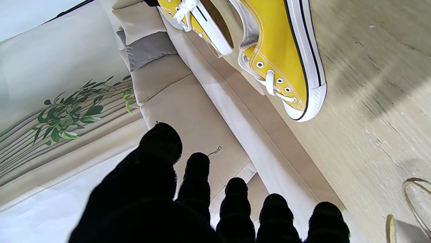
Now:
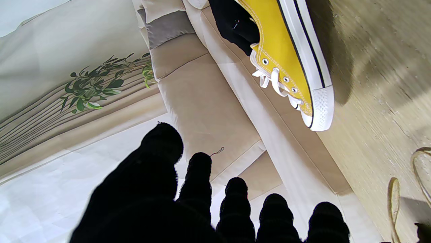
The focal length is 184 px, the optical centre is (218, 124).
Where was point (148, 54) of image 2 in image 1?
[129, 76]
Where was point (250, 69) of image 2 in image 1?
[235, 88]
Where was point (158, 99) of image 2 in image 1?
[141, 124]
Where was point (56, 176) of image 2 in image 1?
[28, 218]
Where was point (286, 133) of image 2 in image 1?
[275, 152]
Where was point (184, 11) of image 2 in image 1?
[165, 32]
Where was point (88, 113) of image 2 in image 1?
[63, 145]
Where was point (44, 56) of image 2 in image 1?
[14, 83]
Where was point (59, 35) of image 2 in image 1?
[31, 60]
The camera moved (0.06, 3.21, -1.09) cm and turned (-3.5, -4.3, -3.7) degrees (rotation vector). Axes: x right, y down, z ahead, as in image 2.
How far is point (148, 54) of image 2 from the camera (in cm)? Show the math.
In image 1: (129, 76)
Lens distortion: small
Corrected for the turn = (129, 76) rotated by (3.5, 4.3, 3.7) degrees = (148, 60)
Parallax in y = 60 − 54 = 6 px, too small to triangulate
Depth by eye ≈ 73.4 cm
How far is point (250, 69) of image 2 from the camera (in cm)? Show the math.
In image 1: (235, 88)
Lens distortion: small
Corrected for the turn = (235, 88) rotated by (3.5, 4.3, 3.7) degrees = (252, 77)
Parallax in y = 77 − 69 = 8 px, too small to triangulate
Depth by eye ≈ 60.3 cm
